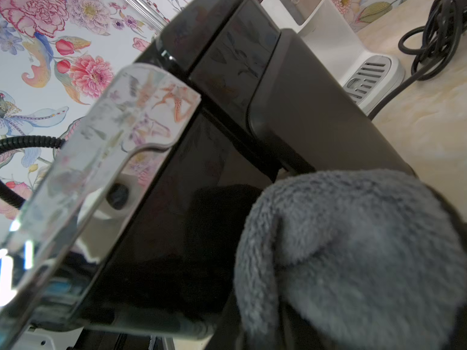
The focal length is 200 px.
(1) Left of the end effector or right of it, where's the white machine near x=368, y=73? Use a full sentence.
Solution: From the hand's current position, the white machine is to the right.
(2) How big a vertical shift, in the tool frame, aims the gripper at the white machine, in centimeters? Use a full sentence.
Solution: The vertical component of the white machine's offset from the gripper axis, in the wrist image, is 6.1 cm up.
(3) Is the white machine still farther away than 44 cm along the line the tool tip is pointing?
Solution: No.
